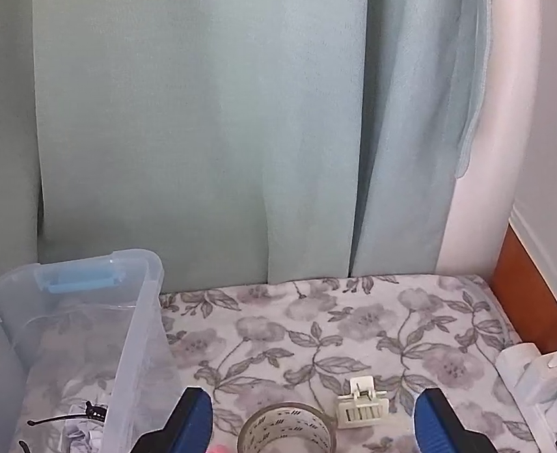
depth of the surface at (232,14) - 13.3 inches
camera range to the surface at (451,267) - 21.9 inches
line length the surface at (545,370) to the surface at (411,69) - 12.5 inches
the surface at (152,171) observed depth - 16.3 inches
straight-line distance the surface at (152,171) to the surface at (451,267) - 17.2 inches
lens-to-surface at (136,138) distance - 15.2 inches
